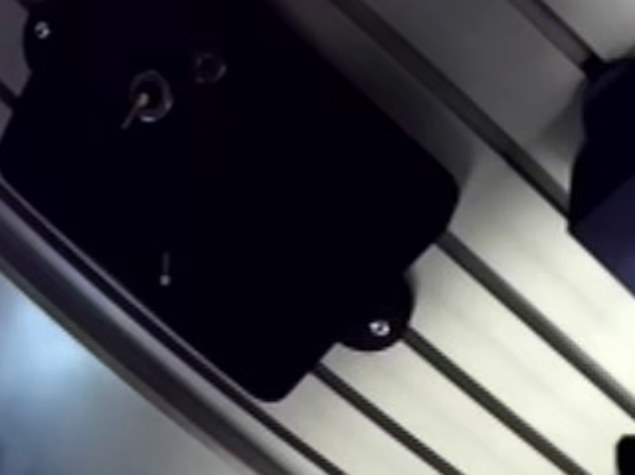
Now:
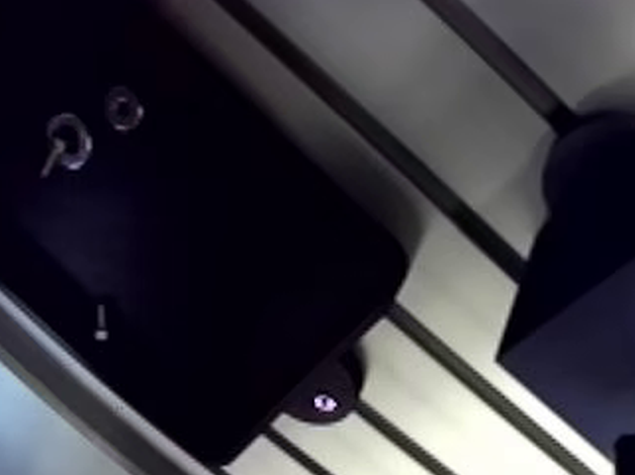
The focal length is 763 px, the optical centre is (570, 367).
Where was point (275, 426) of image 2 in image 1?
[325, 359]
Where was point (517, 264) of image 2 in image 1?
[560, 194]
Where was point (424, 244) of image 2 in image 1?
[474, 176]
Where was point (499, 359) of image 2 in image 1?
[562, 231]
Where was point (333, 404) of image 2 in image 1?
[387, 329]
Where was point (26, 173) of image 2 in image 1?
[102, 128]
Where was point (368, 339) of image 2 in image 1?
[418, 267]
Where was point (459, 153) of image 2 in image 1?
[506, 95]
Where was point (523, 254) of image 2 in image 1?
[565, 182]
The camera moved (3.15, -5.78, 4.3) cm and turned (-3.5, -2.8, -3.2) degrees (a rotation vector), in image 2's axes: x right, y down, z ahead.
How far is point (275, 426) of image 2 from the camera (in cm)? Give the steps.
In image 1: (325, 359)
Lens distortion: too large to triangulate
Depth: about 33.0 cm
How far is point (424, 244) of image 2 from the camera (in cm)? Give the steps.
In image 1: (474, 176)
Lens distortion: too large to triangulate
Depth: about 26.6 cm
